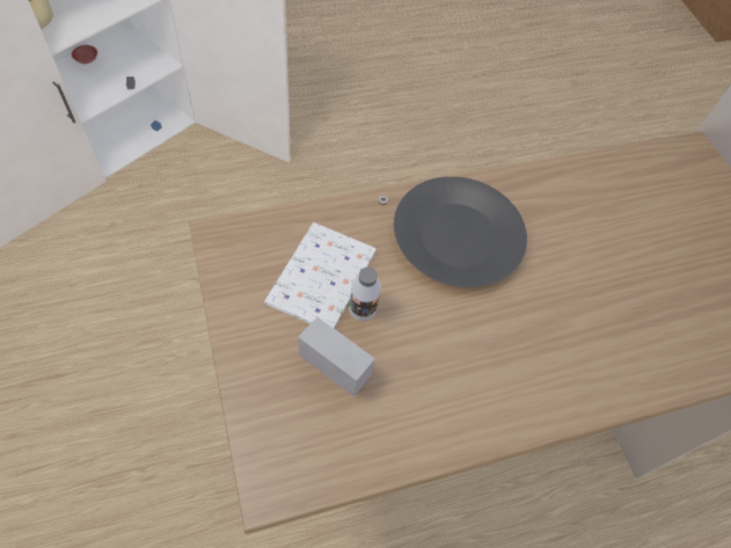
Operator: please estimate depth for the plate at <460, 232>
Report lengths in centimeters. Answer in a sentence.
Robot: I'd say 118.1 centimeters.
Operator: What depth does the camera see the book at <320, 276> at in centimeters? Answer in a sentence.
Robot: It's about 110.1 centimeters away.
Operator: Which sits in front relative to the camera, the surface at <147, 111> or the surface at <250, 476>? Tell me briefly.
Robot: the surface at <250, 476>
